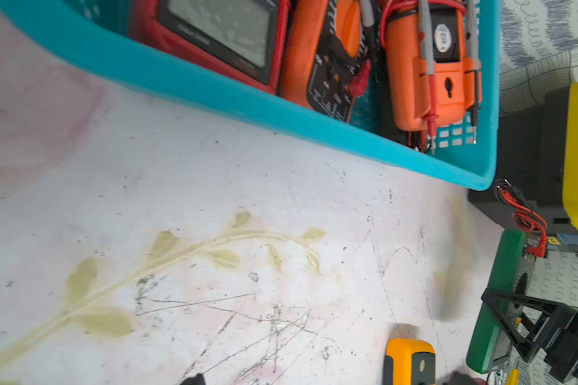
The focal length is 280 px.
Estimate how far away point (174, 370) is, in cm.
19.6
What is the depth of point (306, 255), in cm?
26.8
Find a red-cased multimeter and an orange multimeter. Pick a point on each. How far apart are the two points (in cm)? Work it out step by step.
Red-cased multimeter: at (219, 27), depth ≈ 16.0 cm
Orange multimeter: at (325, 50), depth ≈ 20.9 cm
Offset in the image plane ≈ 6.2 cm
Depth offset = 20.9 - 16.0 = 4.9 cm
Distance = √(offset in the image plane² + depth offset²) = √(6.2² + 4.9²) = 7.9 cm
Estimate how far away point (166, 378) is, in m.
0.193
